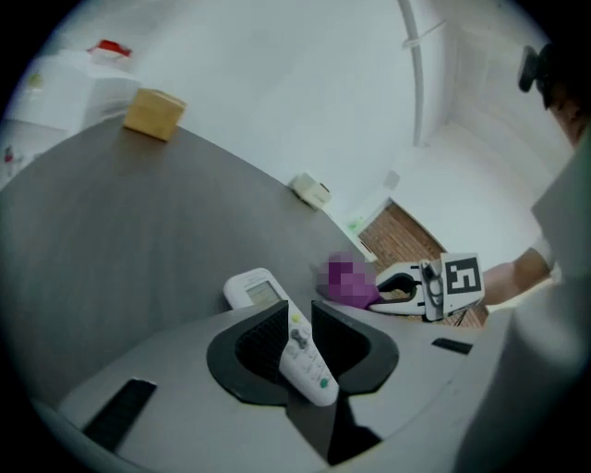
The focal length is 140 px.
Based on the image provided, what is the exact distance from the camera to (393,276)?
21.7 cm

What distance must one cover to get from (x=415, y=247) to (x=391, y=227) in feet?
1.246

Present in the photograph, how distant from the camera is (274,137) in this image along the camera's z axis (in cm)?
54.4

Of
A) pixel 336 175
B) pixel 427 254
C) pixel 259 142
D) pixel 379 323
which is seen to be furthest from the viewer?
pixel 427 254

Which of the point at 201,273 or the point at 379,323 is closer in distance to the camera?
the point at 379,323

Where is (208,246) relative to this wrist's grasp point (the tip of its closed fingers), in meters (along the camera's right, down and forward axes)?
(-0.101, -0.042, 0.020)

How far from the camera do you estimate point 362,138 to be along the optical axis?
2.599 ft

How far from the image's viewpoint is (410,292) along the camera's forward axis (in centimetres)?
20.0

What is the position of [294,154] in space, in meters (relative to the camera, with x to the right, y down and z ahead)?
(-0.019, -0.417, 0.664)

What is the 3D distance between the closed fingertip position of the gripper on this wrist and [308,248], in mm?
205

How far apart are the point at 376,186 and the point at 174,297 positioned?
1764mm

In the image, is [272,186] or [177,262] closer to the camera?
[177,262]

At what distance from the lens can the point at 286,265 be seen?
20.5 cm

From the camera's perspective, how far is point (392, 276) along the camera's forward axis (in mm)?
218

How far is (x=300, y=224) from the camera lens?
413 mm

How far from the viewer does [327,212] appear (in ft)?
4.079

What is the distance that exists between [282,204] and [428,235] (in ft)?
6.096

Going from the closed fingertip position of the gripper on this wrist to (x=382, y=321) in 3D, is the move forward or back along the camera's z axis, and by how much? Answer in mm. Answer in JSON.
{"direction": "back", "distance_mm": 44}

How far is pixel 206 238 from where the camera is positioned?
134 mm

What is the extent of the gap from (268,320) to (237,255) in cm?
9.2

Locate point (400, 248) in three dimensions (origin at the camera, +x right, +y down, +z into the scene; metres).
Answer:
(1.277, 0.163, 1.506)

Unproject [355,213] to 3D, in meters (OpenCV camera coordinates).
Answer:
(0.711, -0.259, 1.619)

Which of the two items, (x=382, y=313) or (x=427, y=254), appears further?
(x=427, y=254)

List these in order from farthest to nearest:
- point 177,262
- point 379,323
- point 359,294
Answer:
point 359,294
point 177,262
point 379,323

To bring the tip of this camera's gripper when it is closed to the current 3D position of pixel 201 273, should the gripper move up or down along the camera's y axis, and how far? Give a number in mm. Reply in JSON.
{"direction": "up", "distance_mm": 20}

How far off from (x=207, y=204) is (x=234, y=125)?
46.7 centimetres

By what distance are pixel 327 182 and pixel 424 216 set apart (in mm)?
1382
